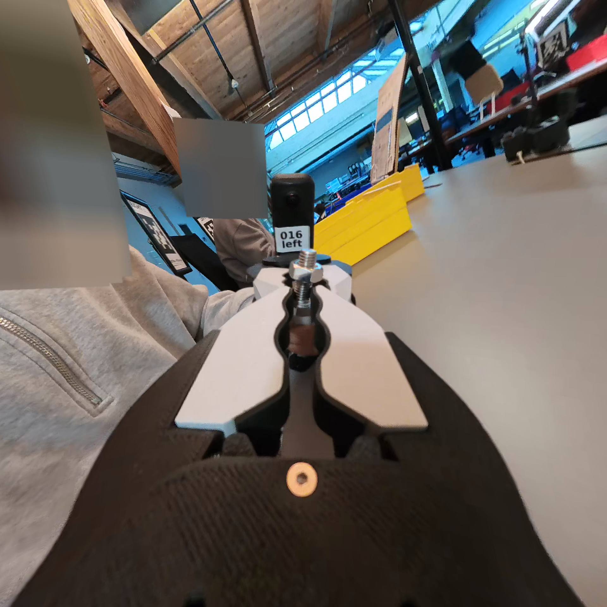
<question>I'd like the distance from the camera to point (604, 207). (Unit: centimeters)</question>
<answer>About 27.2 cm.</answer>
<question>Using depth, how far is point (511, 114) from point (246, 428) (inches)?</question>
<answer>I get 114.4 in.</answer>
